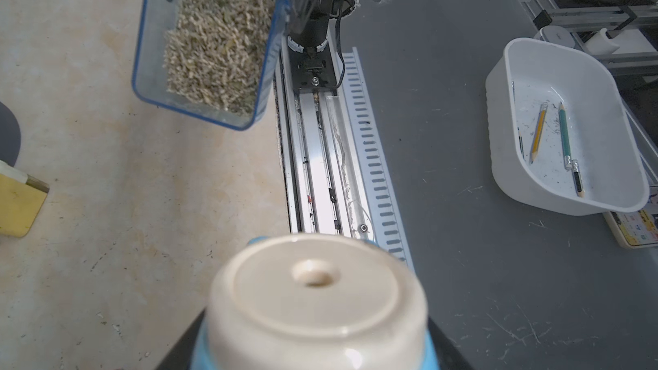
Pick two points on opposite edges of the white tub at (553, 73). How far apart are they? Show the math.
True size ≈ 24.5 cm
Edge pixels: (561, 46), (572, 215)
Size in the image = √((572 - 561)² + (215 - 46)²) = 169 px
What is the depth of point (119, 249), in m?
0.314
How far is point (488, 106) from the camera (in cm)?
43.4
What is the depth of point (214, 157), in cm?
37.0
